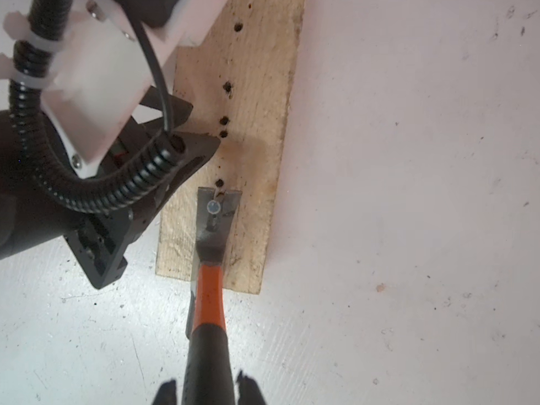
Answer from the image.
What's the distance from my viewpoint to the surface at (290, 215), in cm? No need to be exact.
Around 30 centimeters.

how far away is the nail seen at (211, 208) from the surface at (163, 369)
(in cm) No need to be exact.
Best guess: 16 centimeters.

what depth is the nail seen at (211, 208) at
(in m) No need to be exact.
I'd estimate 0.25 meters.

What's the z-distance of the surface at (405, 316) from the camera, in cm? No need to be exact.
32 centimeters from the camera.

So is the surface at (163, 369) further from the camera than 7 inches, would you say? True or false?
true

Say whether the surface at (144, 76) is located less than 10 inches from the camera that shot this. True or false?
true

